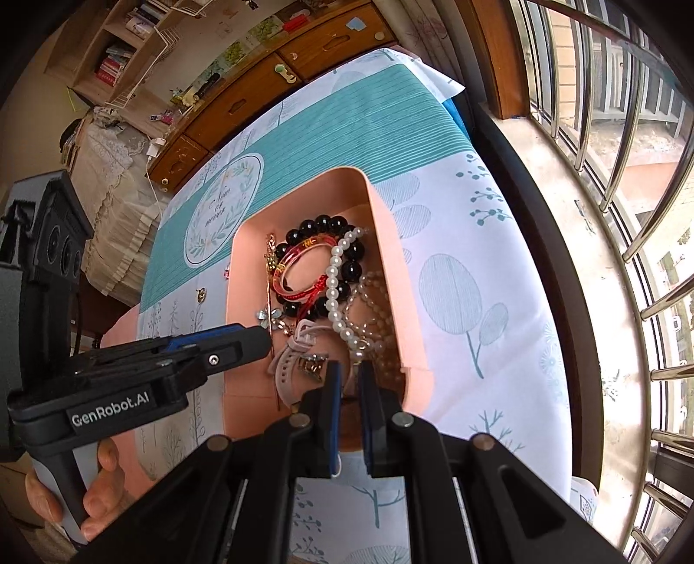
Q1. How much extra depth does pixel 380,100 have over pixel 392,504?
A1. 0.116 metres

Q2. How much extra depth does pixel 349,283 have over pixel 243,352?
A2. 0.049 metres

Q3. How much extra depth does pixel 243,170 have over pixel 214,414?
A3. 0.122 metres

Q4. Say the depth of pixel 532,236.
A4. 0.596 metres

